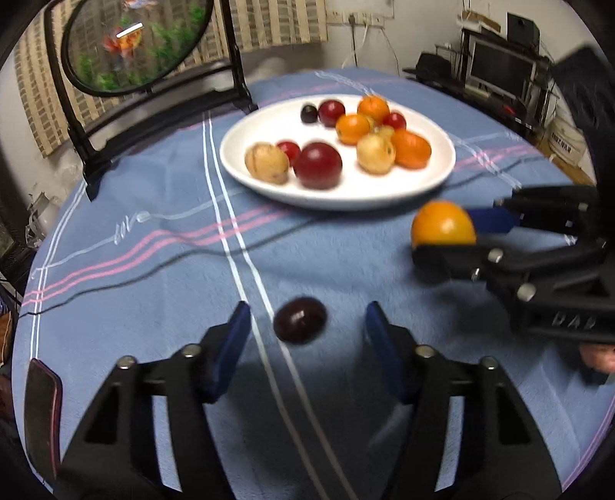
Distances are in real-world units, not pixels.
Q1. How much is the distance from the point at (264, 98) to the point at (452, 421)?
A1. The distance of the point at (264, 98) from the point at (452, 421) is about 0.54 meters.

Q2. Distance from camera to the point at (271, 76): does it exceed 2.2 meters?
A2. No

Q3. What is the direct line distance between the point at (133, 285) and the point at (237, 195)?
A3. Measured in 3D, the distance from the point at (133, 285) to the point at (237, 195) is 0.13 meters.

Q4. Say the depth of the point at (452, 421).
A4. The camera is separated from the point at (452, 421) by 0.08 meters.

